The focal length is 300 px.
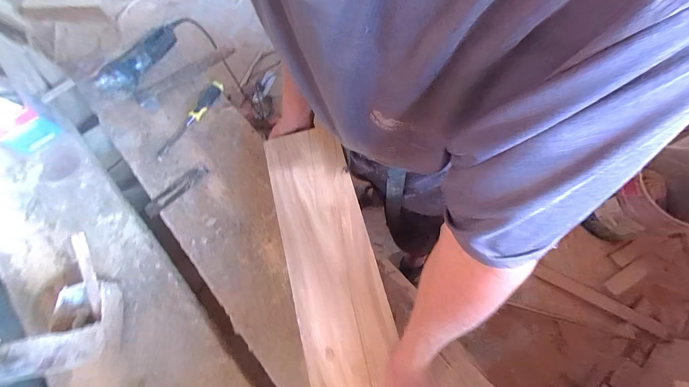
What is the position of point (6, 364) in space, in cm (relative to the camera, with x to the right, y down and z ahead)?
(-49.0, 24.7, 43.1)

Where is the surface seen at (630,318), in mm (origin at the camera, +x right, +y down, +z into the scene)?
(1146, 502, 1189)

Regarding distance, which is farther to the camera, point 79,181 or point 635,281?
point 635,281

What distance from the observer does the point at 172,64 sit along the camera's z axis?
2.789 ft

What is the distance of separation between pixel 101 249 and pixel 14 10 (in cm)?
197.2

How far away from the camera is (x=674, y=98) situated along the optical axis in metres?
0.129

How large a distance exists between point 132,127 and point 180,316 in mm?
512

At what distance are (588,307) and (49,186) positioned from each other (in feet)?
6.129

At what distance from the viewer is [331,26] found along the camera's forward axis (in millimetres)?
200

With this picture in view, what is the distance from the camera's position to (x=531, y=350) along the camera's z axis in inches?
47.07

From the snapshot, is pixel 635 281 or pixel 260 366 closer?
pixel 260 366

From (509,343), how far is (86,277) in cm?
142.6

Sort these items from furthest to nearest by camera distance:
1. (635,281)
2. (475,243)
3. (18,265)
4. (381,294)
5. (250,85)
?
(250,85), (635,281), (18,265), (381,294), (475,243)

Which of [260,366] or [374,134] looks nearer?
[374,134]

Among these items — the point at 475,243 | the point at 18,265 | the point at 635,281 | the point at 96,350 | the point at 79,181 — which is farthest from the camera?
the point at 635,281

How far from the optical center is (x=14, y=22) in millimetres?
1604

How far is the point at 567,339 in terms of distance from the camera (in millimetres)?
1191

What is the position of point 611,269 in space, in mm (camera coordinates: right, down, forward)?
(1146, 328, 1277)

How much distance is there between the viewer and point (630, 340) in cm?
115.8

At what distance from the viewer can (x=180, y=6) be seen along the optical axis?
1.876 m

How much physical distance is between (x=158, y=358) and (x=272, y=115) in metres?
1.210

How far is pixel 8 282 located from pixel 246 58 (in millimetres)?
1478

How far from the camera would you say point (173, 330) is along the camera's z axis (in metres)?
0.626
